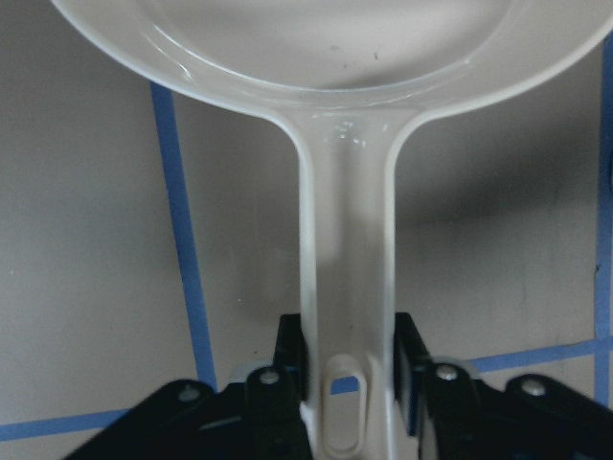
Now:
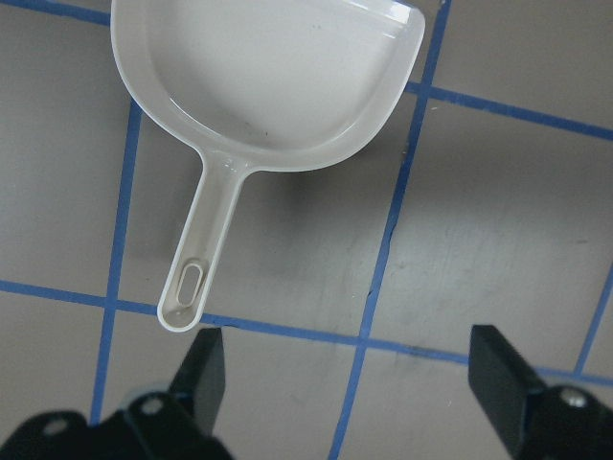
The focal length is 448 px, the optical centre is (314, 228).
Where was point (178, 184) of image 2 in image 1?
[261, 192]
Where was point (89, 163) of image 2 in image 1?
[116, 202]
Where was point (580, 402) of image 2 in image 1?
on the gripper
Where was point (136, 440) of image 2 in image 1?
on the gripper
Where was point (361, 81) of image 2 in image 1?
out of view
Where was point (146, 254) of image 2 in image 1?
[243, 315]
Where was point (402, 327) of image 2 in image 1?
out of view
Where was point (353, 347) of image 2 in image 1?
[590, 356]
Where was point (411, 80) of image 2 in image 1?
out of view
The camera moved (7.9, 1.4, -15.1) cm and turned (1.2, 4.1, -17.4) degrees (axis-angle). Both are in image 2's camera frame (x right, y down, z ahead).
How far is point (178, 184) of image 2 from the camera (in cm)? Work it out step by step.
Same point in image 1: (261, 192)
Lens distortion: small
Corrected for the turn = (261, 192) rotated by (-1.2, -4.1, 17.4) degrees = (241, 182)
Disparity in x = 241 - 178 = 63 px
Pixels from centre = 241 - 314 = -73 px
Depth = (focal length × move right - pixels from centre × move ahead) / disparity = (448 × 7.9 - (-73) × (-15.1)) / 63 = (3539.2 - 1102.3) / 63 = 2436.9 / 63 = 38.7 cm
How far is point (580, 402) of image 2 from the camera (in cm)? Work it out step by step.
Same point in image 1: it moves with the camera, so can't triangulate
Depth ≈ 9.8 cm
